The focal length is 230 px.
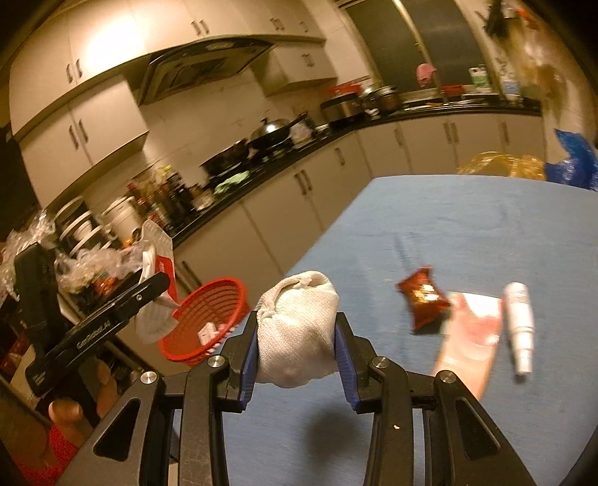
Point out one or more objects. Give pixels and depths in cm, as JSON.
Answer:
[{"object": "blue table", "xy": [467, 231], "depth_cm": 28.2}, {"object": "wrapper", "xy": [422, 299], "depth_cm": 20.6}, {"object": "white cloth wad", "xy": [299, 332], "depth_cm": 10.1}]

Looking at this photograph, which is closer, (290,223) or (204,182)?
(290,223)

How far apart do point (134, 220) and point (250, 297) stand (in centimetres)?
68.0

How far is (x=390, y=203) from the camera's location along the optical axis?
443 millimetres

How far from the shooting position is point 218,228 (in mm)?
923

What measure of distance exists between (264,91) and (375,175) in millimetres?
1152

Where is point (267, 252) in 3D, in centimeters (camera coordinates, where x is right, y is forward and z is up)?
(-13.3, 112.3, 2.7)

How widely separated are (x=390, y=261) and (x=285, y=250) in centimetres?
90.8

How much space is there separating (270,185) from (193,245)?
47.6 cm

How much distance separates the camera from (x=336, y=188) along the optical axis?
1430mm

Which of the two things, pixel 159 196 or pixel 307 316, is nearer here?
pixel 307 316

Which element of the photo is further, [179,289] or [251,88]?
[251,88]

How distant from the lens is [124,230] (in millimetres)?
840

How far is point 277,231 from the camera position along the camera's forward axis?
1.144 meters

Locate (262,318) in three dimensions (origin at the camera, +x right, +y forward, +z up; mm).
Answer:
(-16, 112, -30)

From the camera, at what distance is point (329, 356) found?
105 mm

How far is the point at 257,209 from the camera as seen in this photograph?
1.050m

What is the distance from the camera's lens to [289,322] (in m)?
0.104
